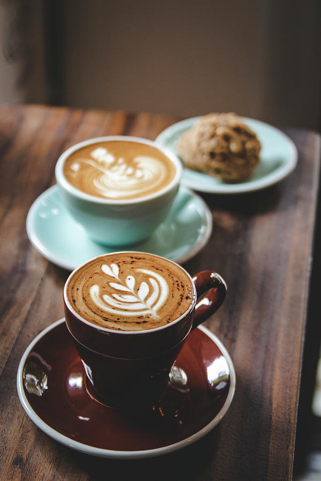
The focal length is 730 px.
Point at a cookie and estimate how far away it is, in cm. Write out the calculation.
Position in the image: (220, 147)
Opposite edges: (179, 138), (258, 155)
Span in pixels = sqrt((258 - 179)^2 + (155 - 138)^2) = 81 px
True span: about 8.2 cm
Depth = focal length * true span / span in pixels = 730 * 8.2 / 81 = 73.9 cm
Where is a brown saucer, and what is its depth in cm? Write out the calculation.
Position in the image: (113, 426)
Opposite edges: (18, 394), (230, 401)
Span in pixels = sqrt((230 - 18)^2 + (401 - 394)^2) = 212 px
True span: about 13.3 cm
Depth = focal length * true span / span in pixels = 730 * 13.3 / 212 = 45.8 cm
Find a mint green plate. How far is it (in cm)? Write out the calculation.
Position in the image: (82, 249)
Opposite edges: (28, 233), (211, 230)
Span in pixels = sqrt((211 - 28)^2 + (233 - 230)^2) = 183 px
True span: about 15.7 cm
Depth = focal length * true span / span in pixels = 730 * 15.7 / 183 = 62.6 cm
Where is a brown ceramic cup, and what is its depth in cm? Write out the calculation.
Position in the image: (139, 350)
Opposite edges: (86, 382), (226, 291)
Span in pixels = sqrt((226 - 86)^2 + (382 - 291)^2) = 167 px
True span: about 10.1 cm
Depth = focal length * true span / span in pixels = 730 * 10.1 / 167 = 44.1 cm
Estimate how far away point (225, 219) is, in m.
0.69
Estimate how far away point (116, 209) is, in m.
0.58
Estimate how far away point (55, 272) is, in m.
0.59
